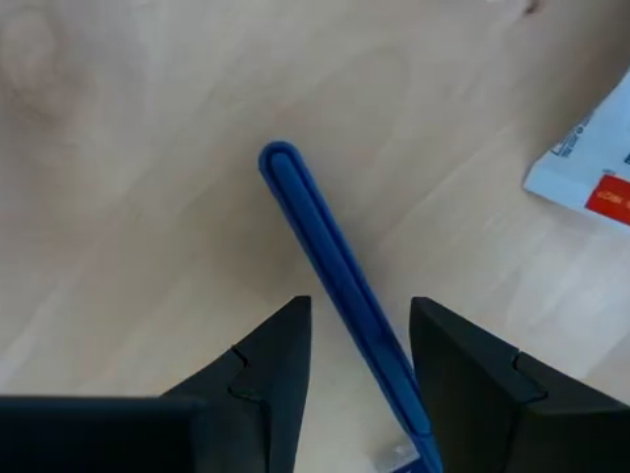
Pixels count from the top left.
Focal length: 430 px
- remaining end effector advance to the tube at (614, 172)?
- Approx. 1.0cm.
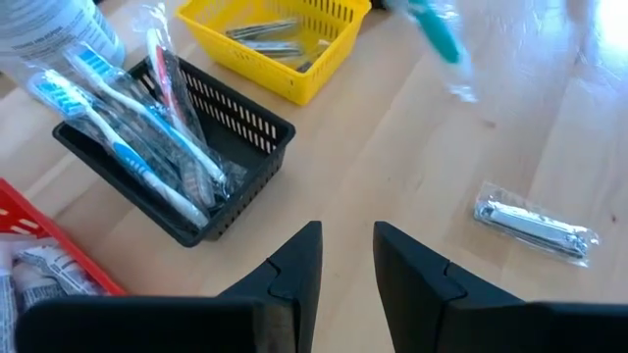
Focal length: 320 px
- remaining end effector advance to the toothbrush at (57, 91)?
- Approx. 14.0cm.
